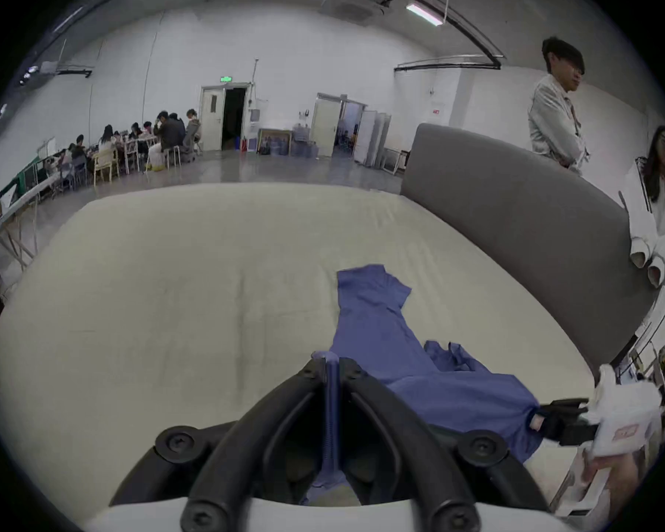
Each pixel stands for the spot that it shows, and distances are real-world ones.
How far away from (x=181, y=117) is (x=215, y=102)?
109.6 centimetres

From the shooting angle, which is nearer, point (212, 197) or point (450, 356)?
point (450, 356)

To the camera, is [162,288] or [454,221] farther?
[454,221]

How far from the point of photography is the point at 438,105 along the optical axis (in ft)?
18.684

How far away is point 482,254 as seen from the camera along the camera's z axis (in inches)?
30.83

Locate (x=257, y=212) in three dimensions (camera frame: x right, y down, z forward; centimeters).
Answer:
(-26.1, -18.8, 68.9)

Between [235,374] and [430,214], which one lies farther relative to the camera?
[430,214]

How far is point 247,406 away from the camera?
22.0cm

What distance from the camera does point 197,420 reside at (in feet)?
0.598

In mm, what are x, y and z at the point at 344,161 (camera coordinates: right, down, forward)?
(371, -3369, 6245)

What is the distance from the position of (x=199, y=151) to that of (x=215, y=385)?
6594 mm

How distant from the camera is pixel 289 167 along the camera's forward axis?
4271 millimetres

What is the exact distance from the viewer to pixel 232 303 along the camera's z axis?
1.167 feet

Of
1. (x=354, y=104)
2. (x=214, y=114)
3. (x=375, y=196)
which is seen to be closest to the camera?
(x=375, y=196)

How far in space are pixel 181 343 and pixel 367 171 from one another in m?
6.082

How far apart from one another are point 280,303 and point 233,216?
16.46 inches

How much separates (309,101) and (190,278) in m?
7.171

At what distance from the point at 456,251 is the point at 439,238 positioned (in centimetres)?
9.6

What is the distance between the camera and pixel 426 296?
18.68 inches

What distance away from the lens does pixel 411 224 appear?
85.7 centimetres

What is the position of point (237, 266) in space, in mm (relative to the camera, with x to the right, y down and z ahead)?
(-212, 1, 440)

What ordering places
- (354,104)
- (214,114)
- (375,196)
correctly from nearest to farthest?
(375,196), (214,114), (354,104)

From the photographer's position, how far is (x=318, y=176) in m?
3.840
